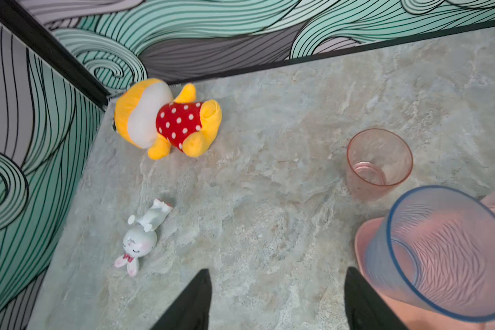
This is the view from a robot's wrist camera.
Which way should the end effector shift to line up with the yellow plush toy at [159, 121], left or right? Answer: left
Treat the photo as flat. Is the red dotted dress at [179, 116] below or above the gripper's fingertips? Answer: above
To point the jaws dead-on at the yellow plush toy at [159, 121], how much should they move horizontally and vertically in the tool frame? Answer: left: 19.1 cm and down: 4.1 cm
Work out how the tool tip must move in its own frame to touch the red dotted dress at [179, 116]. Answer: left: 15.5 cm, down: 3.3 cm and forward: 28.7 cm
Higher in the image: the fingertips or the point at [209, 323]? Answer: the fingertips
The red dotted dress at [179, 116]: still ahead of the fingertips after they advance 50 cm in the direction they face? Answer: no
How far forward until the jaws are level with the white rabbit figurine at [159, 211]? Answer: ~20.1 cm
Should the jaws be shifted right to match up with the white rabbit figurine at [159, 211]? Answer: no
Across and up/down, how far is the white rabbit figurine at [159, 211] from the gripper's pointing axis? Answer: left: 17.4 cm and down: 14.1 cm
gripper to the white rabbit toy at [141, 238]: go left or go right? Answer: left
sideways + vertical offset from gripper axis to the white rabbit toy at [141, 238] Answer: left: 18.4 cm and down: 15.2 cm
